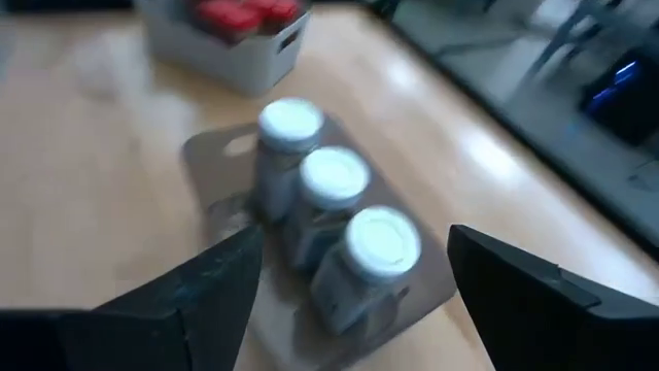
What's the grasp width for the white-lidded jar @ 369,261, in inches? Maybe 1.7 inches.
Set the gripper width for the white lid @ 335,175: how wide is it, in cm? 4.6 centimetres, roughly.
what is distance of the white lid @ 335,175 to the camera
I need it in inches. It's roughly 8.8 inches from the lens.
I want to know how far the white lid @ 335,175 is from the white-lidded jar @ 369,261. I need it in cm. ~6.3 centimetres
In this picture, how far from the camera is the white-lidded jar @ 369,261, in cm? Close to 19.0 centimetres.
